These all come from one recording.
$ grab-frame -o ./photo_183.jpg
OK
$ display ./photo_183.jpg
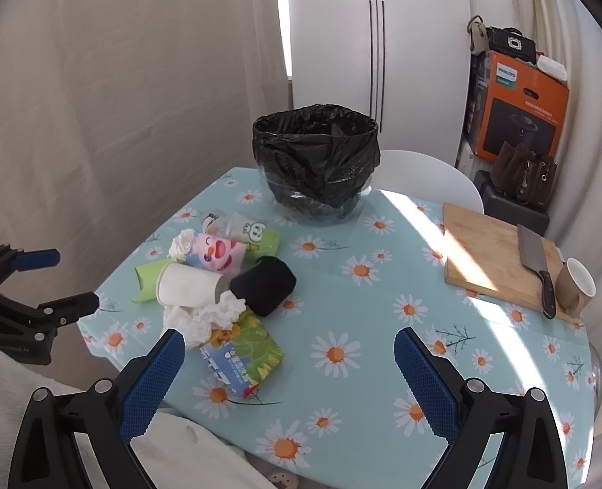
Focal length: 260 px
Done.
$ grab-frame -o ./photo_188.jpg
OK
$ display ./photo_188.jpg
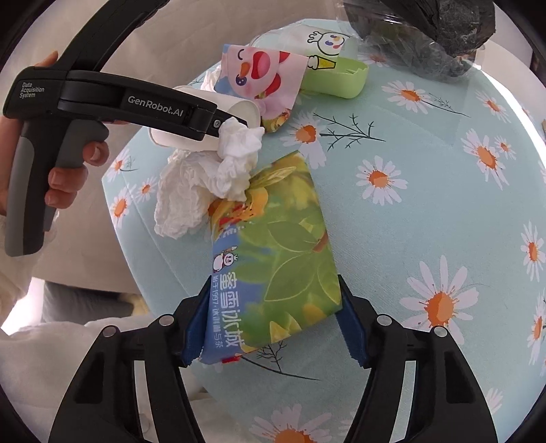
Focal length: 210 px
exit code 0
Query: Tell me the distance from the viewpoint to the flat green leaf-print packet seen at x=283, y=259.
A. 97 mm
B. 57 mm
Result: A.
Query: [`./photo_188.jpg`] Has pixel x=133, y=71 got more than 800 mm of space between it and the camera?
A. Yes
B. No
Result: B.
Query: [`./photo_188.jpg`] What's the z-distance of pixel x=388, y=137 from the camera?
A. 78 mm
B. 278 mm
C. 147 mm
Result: C.
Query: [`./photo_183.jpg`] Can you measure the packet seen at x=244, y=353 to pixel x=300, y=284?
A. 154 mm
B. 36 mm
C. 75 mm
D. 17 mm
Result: A.
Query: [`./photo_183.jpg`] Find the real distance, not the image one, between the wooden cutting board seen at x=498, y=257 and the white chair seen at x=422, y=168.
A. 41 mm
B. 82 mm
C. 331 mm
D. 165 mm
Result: C.
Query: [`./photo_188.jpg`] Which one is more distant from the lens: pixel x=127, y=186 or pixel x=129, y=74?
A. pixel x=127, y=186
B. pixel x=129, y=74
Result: B.
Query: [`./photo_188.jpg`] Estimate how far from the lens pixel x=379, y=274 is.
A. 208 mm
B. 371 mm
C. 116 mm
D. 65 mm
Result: C.
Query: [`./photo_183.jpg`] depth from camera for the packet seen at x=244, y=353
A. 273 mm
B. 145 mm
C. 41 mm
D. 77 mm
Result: A.
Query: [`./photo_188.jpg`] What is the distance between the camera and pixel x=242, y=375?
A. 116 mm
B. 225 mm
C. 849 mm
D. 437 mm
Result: A.
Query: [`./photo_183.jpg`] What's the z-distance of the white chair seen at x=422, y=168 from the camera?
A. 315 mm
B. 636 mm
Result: B.
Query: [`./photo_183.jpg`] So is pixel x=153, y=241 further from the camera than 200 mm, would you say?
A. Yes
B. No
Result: A.
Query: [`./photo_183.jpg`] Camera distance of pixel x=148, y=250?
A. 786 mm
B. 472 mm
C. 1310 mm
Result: B.
